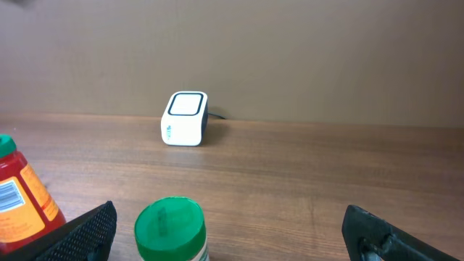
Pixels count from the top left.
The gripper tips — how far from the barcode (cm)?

26.4 cm

